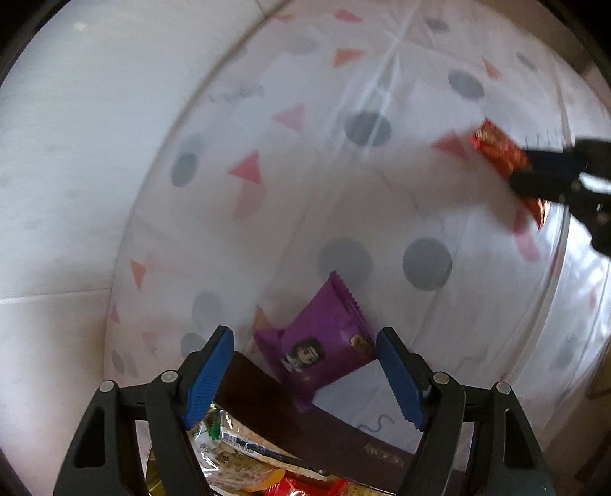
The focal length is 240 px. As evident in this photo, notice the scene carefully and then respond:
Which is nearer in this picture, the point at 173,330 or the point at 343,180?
the point at 343,180

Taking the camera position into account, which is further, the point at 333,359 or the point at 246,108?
the point at 246,108

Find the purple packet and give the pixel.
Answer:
[321,343]

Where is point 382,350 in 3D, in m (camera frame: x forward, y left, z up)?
(0.101, -0.037, -0.040)

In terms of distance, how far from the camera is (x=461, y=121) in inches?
4.46

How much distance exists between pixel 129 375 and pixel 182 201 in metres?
0.21

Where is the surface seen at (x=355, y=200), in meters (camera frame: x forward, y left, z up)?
(0.138, -0.032, 0.040)

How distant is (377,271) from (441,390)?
82 mm

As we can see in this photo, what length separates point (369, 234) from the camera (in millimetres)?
136

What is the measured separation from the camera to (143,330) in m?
0.19

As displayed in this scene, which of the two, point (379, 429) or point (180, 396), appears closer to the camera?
point (180, 396)

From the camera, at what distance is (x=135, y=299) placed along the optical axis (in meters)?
0.19

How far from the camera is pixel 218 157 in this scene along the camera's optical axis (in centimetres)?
16.1

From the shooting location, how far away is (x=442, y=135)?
0.12 m

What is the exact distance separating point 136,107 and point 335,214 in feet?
0.68

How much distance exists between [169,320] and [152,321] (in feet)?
0.09

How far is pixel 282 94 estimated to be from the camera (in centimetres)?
14.7

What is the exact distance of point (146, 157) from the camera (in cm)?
18.0
